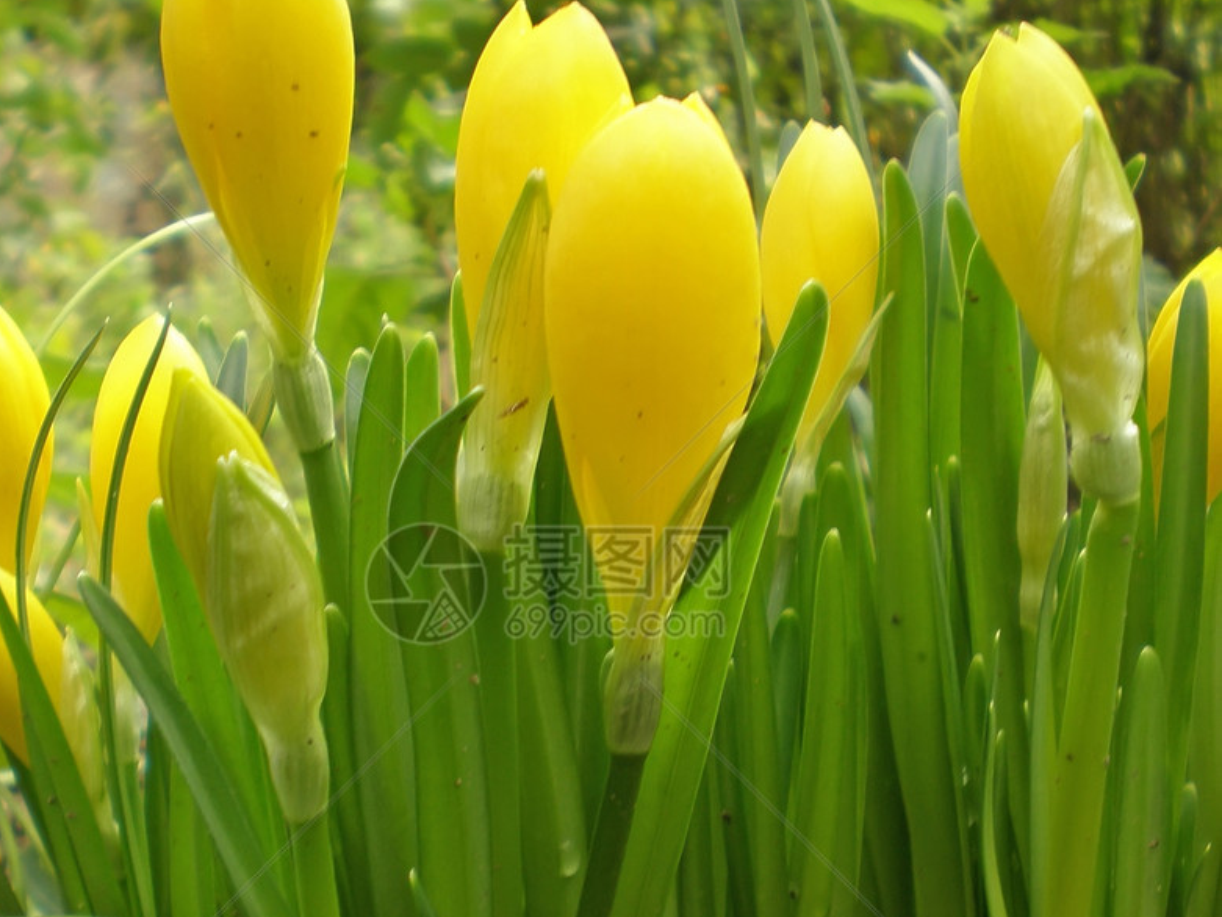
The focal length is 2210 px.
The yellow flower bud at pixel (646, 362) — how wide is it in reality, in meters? ~0.018 m.
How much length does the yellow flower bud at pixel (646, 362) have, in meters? ~0.056 m.
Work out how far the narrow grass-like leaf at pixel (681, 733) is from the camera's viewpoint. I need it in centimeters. ~21.5 cm.
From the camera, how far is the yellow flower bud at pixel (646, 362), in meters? ~0.190 m.
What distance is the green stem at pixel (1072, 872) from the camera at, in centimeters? ~21.1 cm.
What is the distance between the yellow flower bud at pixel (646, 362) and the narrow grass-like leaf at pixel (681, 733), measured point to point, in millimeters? ~42 mm.
